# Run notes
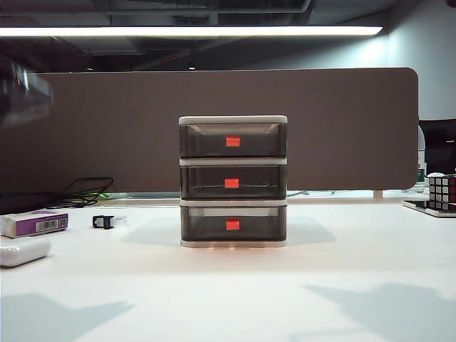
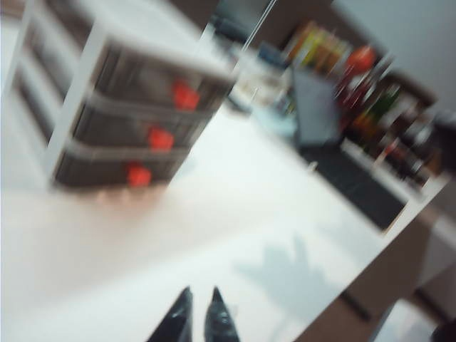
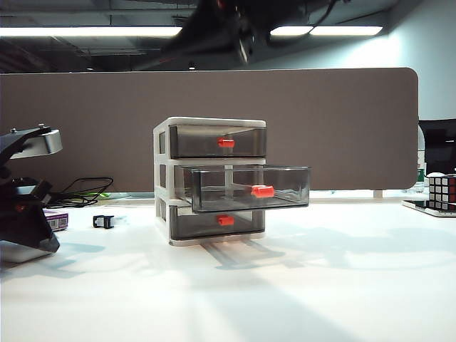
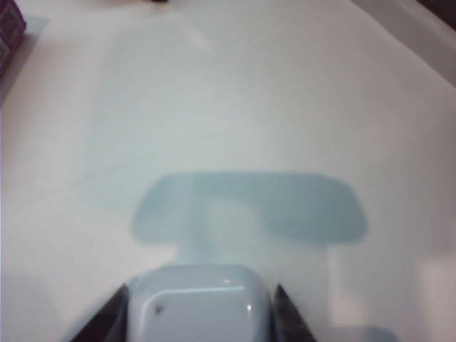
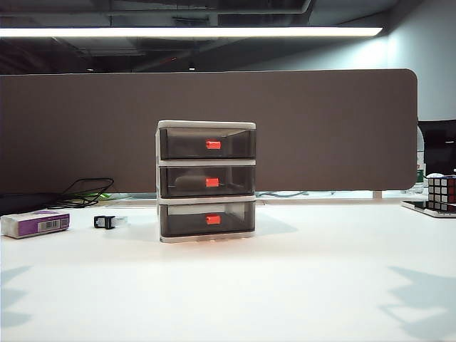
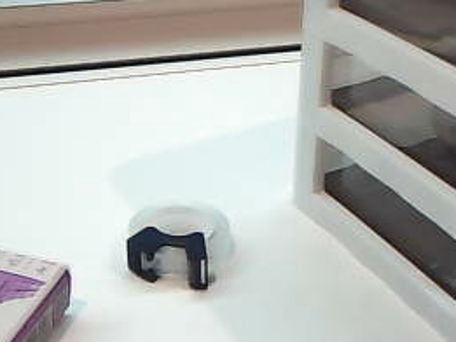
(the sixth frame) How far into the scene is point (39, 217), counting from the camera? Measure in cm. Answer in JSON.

{"answer_cm": 40.9}

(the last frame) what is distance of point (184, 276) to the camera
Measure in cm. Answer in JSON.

{"answer_cm": 37.0}

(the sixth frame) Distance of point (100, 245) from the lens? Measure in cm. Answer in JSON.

{"answer_cm": 39.0}

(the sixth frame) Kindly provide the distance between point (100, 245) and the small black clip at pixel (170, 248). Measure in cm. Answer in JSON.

{"answer_cm": 4.6}

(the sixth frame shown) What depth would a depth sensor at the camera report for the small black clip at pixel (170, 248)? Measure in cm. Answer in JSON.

{"answer_cm": 36.3}

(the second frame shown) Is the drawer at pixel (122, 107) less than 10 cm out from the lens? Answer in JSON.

{"answer": false}

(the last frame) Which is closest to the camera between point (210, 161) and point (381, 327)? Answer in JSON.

{"answer": "point (381, 327)"}

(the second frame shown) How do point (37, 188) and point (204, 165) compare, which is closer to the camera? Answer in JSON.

{"answer": "point (37, 188)"}

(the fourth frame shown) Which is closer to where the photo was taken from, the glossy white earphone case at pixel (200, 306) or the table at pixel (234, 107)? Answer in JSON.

{"answer": "glossy white earphone case"}

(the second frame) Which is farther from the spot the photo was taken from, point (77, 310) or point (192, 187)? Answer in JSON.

{"answer": "point (192, 187)"}

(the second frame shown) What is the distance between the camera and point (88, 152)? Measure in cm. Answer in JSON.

{"answer_cm": 26.5}

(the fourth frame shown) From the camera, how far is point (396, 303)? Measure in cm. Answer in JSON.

{"answer_cm": 11.3}

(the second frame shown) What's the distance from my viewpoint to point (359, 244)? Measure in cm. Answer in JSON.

{"answer_cm": 52.7}

